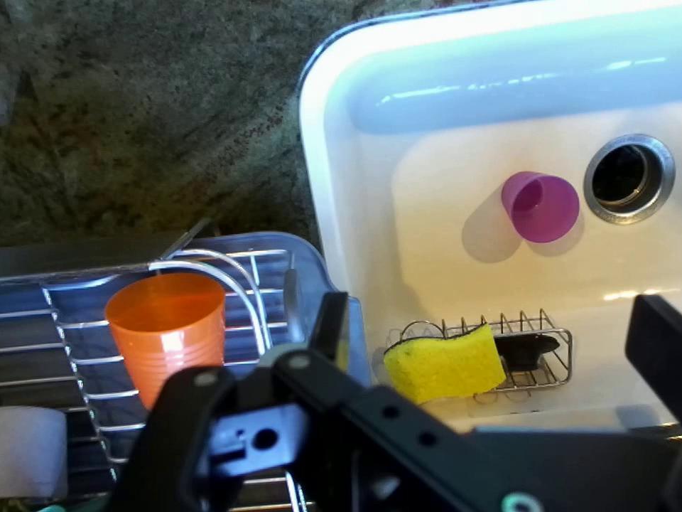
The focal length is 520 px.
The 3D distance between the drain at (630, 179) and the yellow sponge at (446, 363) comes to 348 millimetres.
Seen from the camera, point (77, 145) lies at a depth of 440 millimetres.
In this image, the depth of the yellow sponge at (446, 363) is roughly 546 millimetres.
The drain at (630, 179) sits 640 millimetres from the camera.
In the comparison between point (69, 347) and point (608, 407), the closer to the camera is point (69, 347).
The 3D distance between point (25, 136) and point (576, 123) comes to 565 millimetres.
